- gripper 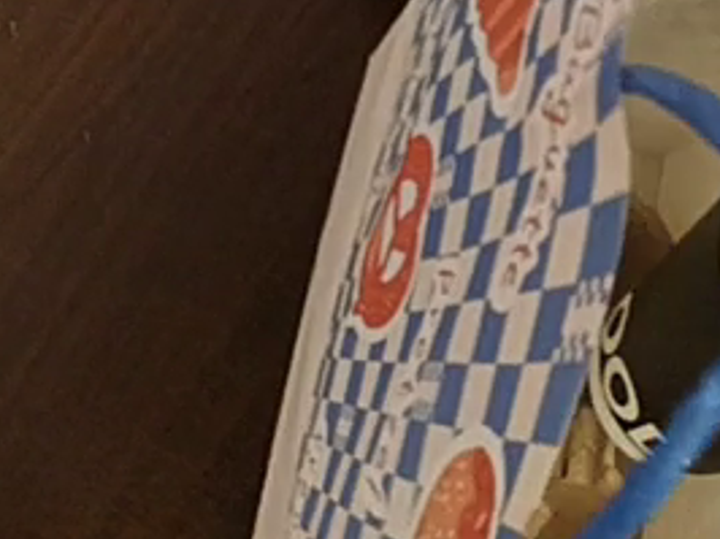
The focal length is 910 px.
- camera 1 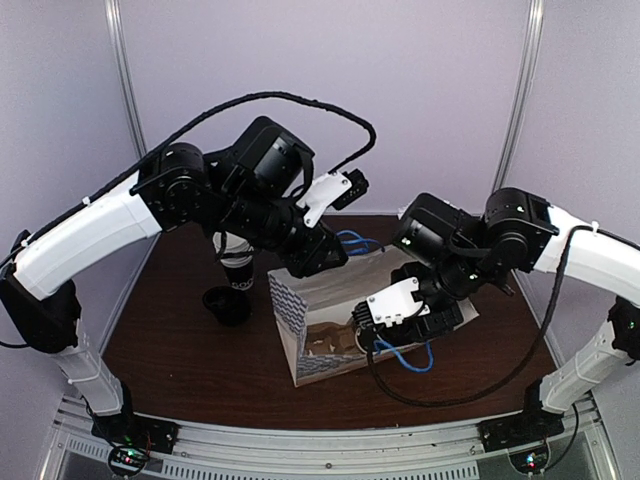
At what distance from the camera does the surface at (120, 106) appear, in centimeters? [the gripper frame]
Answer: 49.4
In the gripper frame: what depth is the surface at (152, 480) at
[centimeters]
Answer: 43.9
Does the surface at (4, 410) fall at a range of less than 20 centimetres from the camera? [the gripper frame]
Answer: No.
